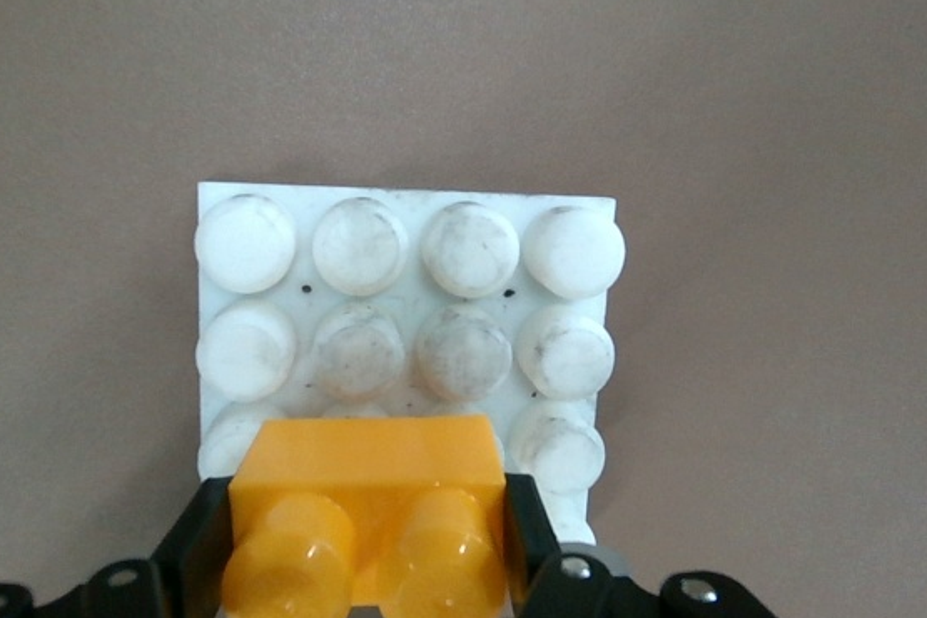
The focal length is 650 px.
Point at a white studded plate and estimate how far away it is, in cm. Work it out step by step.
Location: (351, 301)
Endpoints: (196, 352), (609, 370)
Span in pixels = sqrt((609 - 196)^2 + (370 - 352)^2) = 413 px
Actual span: about 12.1 cm
Depth = focal length * actual span / span in pixels = 650 * 12.1 / 413 = 19.0 cm
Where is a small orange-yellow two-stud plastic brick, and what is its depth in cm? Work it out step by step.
Location: (356, 511)
Endpoints: (235, 536), (502, 531)
Span in pixels = sqrt((502 - 235)^2 + (536 - 531)^2) = 267 px
Actual span: about 5.8 cm
Depth = focal length * actual span / span in pixels = 650 * 5.8 / 267 = 14.1 cm
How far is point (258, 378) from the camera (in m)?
0.184
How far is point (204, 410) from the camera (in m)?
0.202
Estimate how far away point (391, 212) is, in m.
0.183
